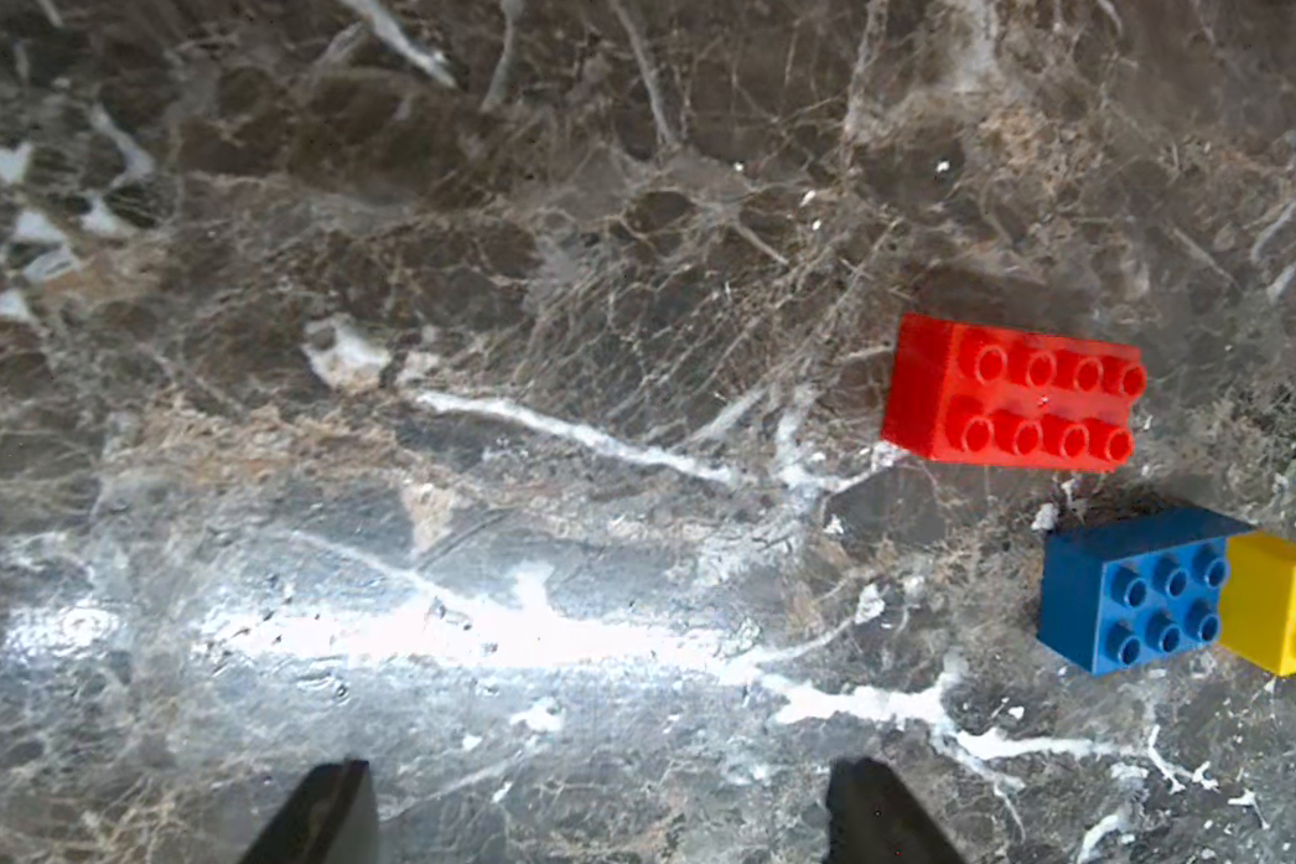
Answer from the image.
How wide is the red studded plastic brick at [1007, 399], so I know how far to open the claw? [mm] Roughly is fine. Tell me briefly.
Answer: Around 31 mm, I'd say.
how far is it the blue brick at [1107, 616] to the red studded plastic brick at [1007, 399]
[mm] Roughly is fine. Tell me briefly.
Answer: That's roughly 76 mm.
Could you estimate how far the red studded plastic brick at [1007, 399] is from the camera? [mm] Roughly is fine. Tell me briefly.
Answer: That's 205 mm.
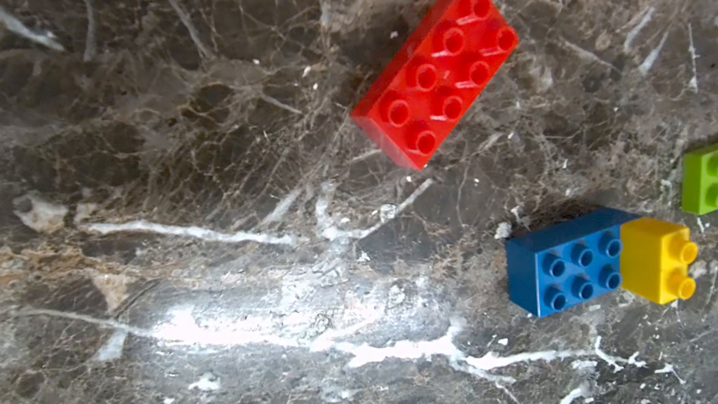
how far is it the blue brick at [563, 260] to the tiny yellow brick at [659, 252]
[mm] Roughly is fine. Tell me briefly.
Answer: That's roughly 40 mm.
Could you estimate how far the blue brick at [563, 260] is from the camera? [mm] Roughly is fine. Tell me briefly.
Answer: That's 183 mm.
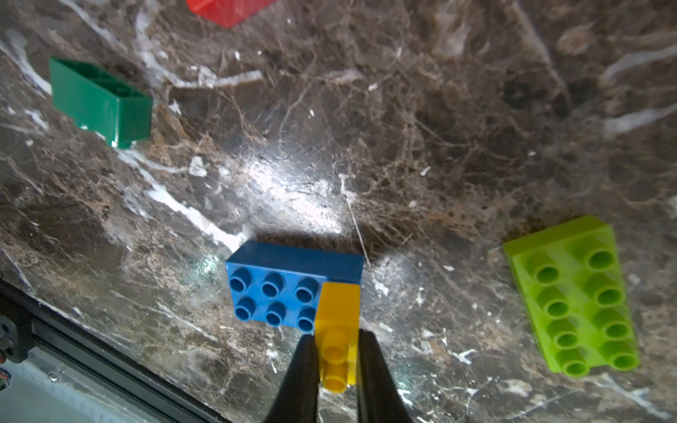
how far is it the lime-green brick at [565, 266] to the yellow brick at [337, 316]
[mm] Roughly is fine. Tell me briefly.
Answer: That's roughly 89 mm.
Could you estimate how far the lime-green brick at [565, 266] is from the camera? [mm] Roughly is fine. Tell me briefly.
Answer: That's 90 mm.
